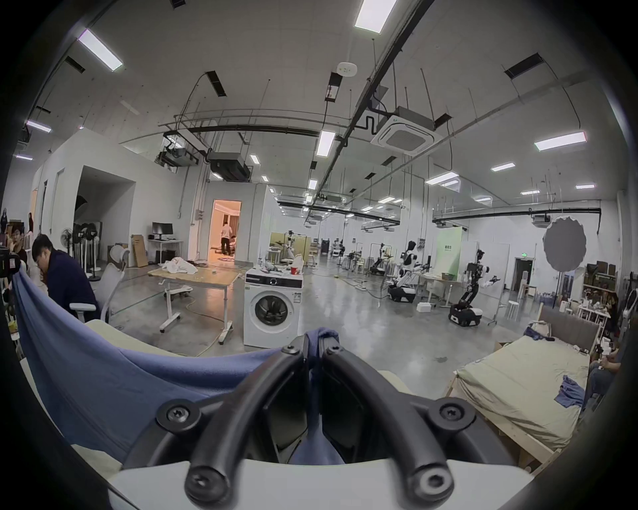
Q1. What is the distance between the camera and the spot at [283, 103]?
1: 4.38m 2: 1.07m 3: 2.16m 4: 8.87m
A1. 1: 4.38m

Q2. What's the z-distance of the spot at [242, 311] from the camera?
1: 2.84m 2: 5.52m
A2. 1: 2.84m

Q3. Can you tell how far the spot at [255, 340] is from the camera?
1: 0.20m 2: 1.85m 3: 0.41m 4: 0.88m
A3. 2: 1.85m

Q4. Tell me the distance between the camera and the spot at [467, 347].
1: 0.93m 2: 2.03m
A4. 2: 2.03m

Q5. I'd like the distance from the camera to the spot at [177, 333].
1: 1.68m 2: 2.99m 3: 0.94m
A5. 1: 1.68m

Q6. What's the range from the camera to the spot at [215, 323]?
1: 3.28m 2: 1.49m 3: 2.21m 4: 4.86m
A6. 3: 2.21m

